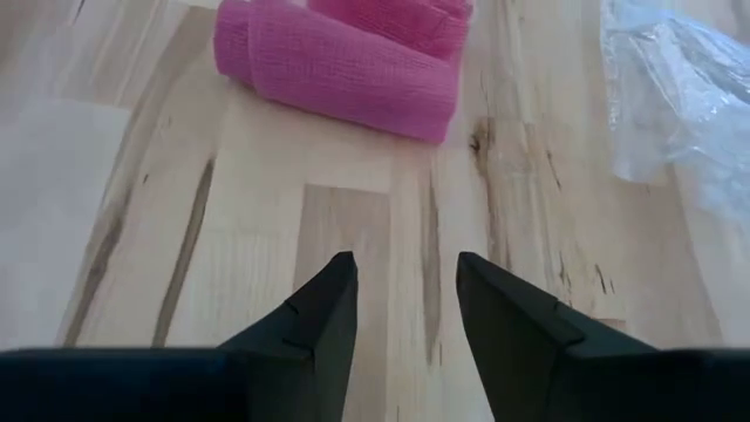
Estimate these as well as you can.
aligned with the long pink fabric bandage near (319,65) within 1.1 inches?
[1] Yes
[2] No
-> [2]
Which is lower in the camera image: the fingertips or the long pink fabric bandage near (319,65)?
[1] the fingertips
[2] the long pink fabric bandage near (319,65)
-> [1]
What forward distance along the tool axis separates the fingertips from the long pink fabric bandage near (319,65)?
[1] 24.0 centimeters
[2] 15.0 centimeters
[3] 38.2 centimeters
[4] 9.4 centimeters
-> [4]
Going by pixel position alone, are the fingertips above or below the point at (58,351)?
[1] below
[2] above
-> [2]
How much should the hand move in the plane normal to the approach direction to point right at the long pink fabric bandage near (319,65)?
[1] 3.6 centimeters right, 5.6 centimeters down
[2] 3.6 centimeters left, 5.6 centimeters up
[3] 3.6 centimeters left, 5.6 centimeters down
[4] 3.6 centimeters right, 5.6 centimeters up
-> [2]
